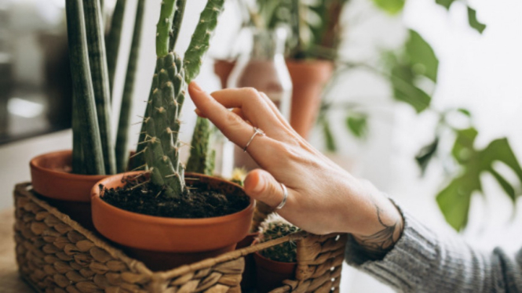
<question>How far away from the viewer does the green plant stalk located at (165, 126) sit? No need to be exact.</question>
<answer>It's about 49 centimeters away.</answer>
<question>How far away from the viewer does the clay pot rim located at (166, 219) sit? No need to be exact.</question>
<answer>It's about 46 centimeters away.</answer>
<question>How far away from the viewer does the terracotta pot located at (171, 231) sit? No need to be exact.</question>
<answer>It's about 46 centimeters away.</answer>
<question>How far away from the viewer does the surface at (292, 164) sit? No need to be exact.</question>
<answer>It's about 52 centimeters away.</answer>
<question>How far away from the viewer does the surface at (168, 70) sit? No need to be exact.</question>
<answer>It's about 48 centimeters away.</answer>
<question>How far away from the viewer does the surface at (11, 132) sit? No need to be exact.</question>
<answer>It's about 72 centimeters away.</answer>
